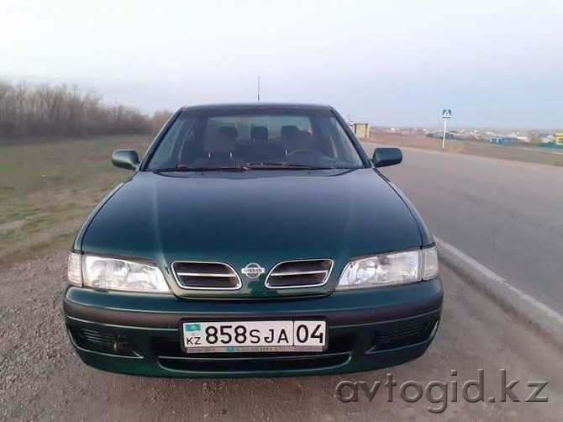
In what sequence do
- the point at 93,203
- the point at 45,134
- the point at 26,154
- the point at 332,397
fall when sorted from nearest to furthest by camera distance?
the point at 332,397 < the point at 93,203 < the point at 26,154 < the point at 45,134

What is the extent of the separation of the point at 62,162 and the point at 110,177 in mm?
8680

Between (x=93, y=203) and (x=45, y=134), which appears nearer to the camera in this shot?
(x=93, y=203)

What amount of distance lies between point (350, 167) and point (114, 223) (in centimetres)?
171

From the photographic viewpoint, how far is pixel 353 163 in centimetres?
339

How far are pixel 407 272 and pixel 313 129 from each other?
1877 millimetres

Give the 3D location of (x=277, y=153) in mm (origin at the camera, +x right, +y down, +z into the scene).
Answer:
(-28, -426, 3416)

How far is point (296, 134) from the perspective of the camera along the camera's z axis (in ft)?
11.8

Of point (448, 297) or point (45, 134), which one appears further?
point (45, 134)

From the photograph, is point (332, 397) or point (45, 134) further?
point (45, 134)

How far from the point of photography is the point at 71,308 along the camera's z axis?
2.10m

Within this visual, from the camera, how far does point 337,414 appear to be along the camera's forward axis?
2.23m

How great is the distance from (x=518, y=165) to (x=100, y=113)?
2047 inches

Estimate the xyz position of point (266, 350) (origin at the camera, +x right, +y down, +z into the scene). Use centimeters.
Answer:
(-6, 60, 200)

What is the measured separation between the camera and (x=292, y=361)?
2.05 metres

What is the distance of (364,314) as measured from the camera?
2.00 metres

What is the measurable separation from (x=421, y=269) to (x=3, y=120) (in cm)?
4703

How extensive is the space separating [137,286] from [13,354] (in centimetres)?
126

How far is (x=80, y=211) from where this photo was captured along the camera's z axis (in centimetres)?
791

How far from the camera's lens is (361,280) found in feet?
6.88

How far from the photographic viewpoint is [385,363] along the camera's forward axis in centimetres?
213

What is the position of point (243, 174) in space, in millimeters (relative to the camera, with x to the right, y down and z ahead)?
(-254, -243, 3066)

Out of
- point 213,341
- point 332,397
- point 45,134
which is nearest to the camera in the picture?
point 213,341
